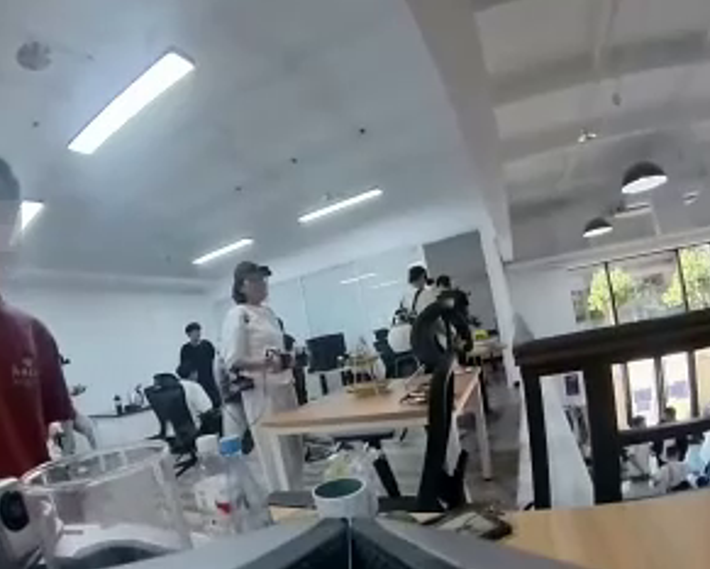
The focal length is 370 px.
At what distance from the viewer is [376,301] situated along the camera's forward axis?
5.66 metres

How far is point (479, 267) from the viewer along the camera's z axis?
5318 millimetres

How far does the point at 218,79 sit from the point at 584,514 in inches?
153.18

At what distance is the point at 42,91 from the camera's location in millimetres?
2502

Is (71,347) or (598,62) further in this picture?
(71,347)

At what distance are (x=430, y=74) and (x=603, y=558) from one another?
4180 millimetres

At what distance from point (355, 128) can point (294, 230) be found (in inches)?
88.32

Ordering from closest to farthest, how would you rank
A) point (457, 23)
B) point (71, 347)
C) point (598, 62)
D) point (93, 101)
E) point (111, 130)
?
point (457, 23) < point (111, 130) < point (93, 101) < point (598, 62) < point (71, 347)

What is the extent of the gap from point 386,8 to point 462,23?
2009 mm

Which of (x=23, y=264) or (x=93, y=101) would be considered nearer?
(x=93, y=101)

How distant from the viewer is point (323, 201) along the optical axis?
6.17 meters

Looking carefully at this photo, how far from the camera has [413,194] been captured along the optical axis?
5556mm

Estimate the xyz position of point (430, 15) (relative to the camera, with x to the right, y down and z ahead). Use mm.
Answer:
(264, -959, 1182)

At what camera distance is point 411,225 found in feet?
18.25

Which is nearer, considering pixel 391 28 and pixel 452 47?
pixel 452 47

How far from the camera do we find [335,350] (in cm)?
495.9

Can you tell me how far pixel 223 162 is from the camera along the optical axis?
4.58m

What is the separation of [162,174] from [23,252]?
7.329 ft

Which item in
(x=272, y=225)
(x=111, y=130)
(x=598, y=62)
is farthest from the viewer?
(x=272, y=225)

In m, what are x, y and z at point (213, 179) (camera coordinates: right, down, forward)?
(-1.929, -1.478, 4.896)

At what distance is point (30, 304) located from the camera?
13.355 ft

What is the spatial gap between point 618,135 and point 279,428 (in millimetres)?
5810

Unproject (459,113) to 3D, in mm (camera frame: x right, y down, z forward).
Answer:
(546, -909, 1866)
